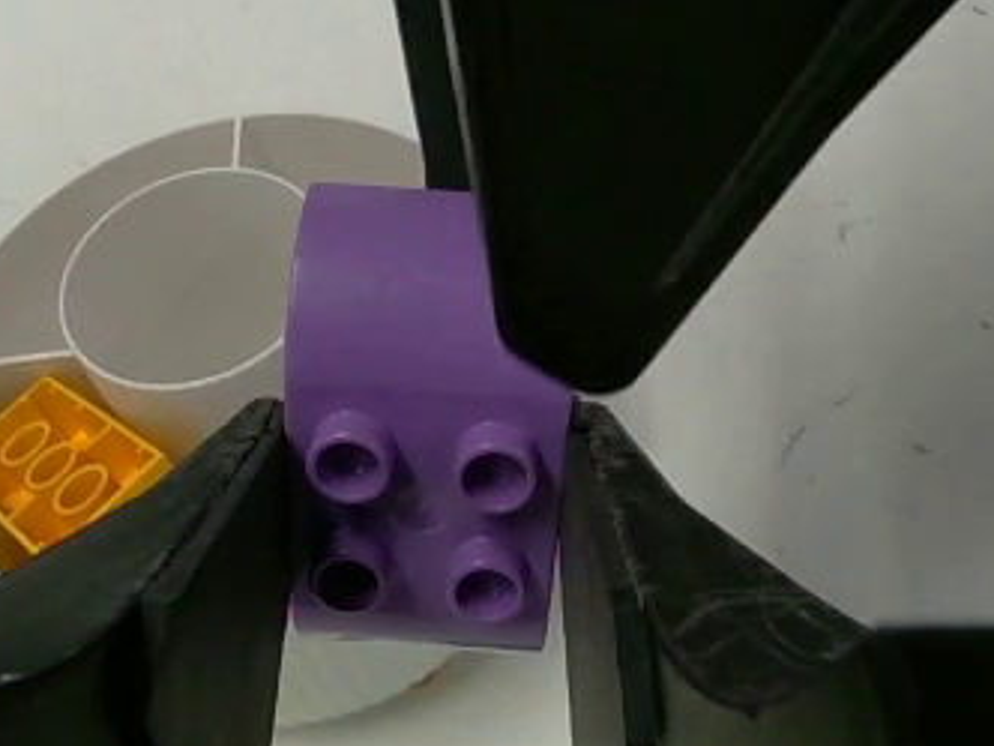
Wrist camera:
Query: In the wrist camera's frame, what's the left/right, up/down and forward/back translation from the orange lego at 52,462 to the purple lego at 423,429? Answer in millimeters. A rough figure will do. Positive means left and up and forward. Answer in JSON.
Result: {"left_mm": -89, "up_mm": 23, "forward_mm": -131}
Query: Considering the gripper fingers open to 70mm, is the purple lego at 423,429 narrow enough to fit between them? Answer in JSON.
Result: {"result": true}
